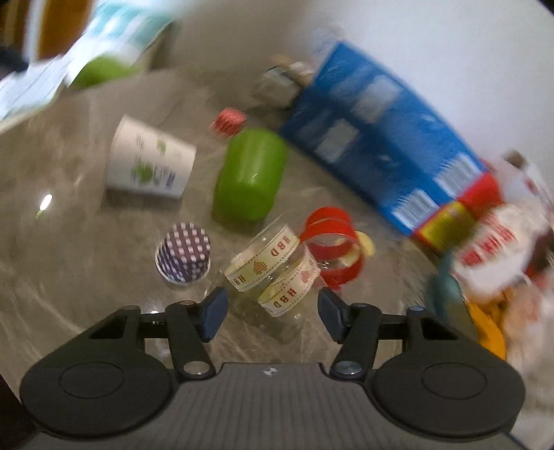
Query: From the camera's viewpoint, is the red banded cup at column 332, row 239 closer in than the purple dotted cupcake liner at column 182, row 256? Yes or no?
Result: no
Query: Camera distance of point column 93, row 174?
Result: It's roughly 22.5 cm from the lens.
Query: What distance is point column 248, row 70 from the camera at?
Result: It's roughly 64.5 cm from the lens.
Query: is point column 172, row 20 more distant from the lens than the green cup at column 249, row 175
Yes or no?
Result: yes
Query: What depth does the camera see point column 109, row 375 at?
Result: Depth: 4.5 cm.
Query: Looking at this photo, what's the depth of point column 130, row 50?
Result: 57.6 cm, roughly.
